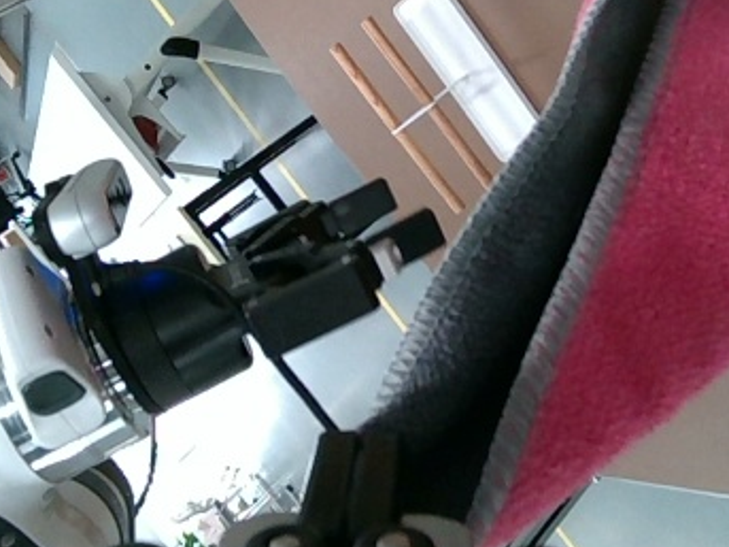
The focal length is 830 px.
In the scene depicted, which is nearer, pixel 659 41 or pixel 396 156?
pixel 659 41

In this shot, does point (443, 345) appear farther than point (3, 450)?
No

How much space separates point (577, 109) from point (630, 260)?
0.118ft

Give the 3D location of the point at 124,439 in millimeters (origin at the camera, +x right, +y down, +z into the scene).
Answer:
(-115, 79, 414)

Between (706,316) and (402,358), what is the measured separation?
7.0 cm

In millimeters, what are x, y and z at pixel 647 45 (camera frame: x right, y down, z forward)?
(68, -55, 189)

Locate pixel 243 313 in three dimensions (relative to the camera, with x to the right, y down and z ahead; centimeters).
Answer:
(-6.1, 2.0, 42.6)

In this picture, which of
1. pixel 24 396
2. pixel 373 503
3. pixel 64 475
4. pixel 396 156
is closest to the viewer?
pixel 373 503

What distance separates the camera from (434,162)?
3.812 ft

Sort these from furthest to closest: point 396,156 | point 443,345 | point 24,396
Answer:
point 396,156
point 24,396
point 443,345

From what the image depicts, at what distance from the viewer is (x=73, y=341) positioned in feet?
1.316

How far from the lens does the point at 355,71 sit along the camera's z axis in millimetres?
1005

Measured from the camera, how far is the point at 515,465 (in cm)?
16.9

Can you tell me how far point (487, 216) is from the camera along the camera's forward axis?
17.6 centimetres

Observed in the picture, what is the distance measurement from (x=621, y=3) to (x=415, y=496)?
120mm

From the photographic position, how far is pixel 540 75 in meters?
0.907

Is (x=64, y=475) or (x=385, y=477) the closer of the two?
(x=385, y=477)

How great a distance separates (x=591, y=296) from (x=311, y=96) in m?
1.204

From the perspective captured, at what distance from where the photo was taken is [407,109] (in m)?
1.150

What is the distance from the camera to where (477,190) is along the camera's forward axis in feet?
3.730

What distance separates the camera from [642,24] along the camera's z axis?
0.189 meters

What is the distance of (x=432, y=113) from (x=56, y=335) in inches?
29.42

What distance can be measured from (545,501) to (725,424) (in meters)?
1.030
